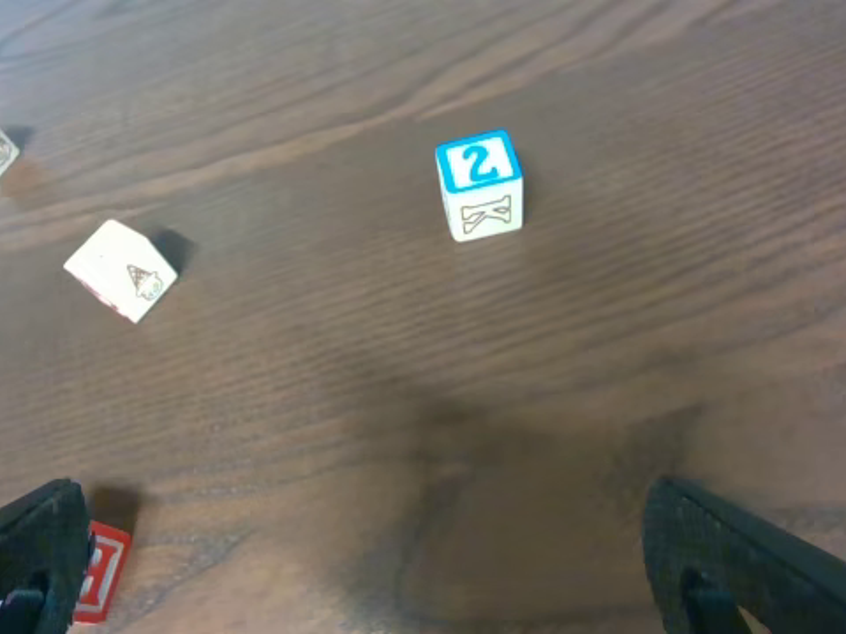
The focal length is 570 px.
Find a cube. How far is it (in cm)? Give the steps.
Location: (478, 166)
Opposite edges: (470, 138), (493, 234)
Size in the image = √((493 - 470)² + (234 - 138)²) = 99 px
Real size ≈ 4.0 cm
Distance from the camera = focal length × real size / size in the image = 570 × 4.0 / 99 = 23.0 cm
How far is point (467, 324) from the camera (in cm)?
22.1
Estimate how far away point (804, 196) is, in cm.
21.7
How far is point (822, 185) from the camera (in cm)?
21.8
